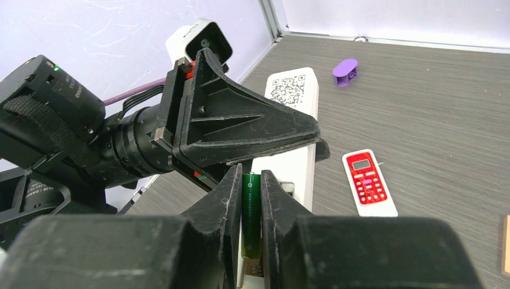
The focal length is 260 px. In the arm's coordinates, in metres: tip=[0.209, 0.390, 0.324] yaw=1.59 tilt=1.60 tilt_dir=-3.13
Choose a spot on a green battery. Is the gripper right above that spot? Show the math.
Green battery: pixel (250, 198)
Where the gripper would land: below the image
Gap right in the image ~ 0.005 m
Gap up in the image ~ -0.023 m, after correcting for the viewing angle (in raw pixels, the point is above the landing spot)
Image right, in the arm's axes = (cos(yaw), sin(yaw)) = (cos(1.59), sin(1.59)) = (-0.019, 1.000)
Image up, in the arm's axes = (-sin(yaw), cos(yaw)) = (-1.000, -0.019)
Move = gap right * image right + gap up * image up = 0.005 * (-0.019, 1.000) + (-0.023) * (-1.000, -0.019) = (0.023, 0.005) m
New position = tip + move = (0.209, 0.390) + (0.023, 0.005) = (0.232, 0.395) m
Distance to move = sqrt(0.023**2 + 0.005**2) = 0.024 m
Lined up (within 0.02 m)? 0.024 >= 0.02, so no
